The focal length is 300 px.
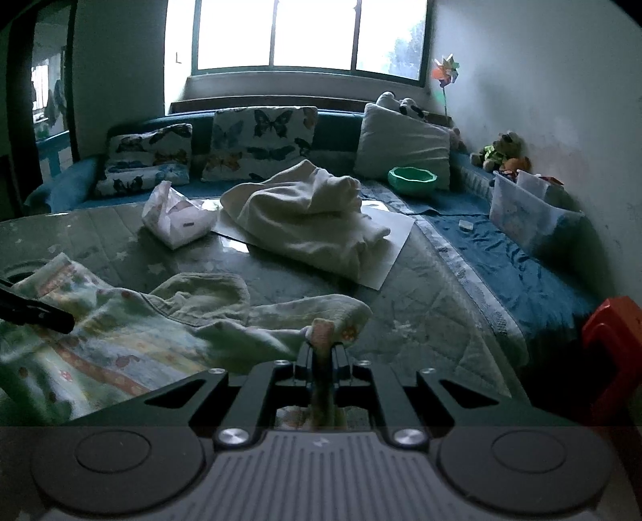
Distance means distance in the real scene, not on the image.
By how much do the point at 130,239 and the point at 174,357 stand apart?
10.82 inches

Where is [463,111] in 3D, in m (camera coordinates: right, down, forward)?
(1.022, -1.198, 1.718)

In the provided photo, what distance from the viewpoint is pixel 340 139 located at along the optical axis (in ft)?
5.433

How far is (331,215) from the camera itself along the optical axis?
387 mm

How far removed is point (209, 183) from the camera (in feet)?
4.852

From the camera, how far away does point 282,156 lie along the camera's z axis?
156.8cm

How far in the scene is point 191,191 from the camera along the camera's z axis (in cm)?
137.8

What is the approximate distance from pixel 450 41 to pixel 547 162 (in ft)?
4.626

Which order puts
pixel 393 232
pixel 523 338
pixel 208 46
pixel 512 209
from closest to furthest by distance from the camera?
pixel 393 232 → pixel 523 338 → pixel 512 209 → pixel 208 46

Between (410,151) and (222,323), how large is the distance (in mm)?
1699

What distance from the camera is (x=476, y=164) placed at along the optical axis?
1.508 metres

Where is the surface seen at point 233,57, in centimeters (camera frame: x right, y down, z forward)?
(-72.9, -185.2, 191.5)

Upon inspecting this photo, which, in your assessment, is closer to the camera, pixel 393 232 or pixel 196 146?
pixel 393 232

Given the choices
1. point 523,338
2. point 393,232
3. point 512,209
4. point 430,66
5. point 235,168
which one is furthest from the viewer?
point 430,66

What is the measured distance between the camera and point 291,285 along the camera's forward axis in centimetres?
31.2

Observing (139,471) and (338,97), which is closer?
(139,471)

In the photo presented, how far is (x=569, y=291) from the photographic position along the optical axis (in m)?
0.852

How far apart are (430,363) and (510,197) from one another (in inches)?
48.71

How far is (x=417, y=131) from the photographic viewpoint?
159.9 cm

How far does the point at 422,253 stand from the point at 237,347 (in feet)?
0.930

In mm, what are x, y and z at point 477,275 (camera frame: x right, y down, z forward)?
(518, -9, 895)

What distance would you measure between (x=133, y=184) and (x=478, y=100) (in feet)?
7.193

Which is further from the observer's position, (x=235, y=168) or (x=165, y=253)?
(x=235, y=168)
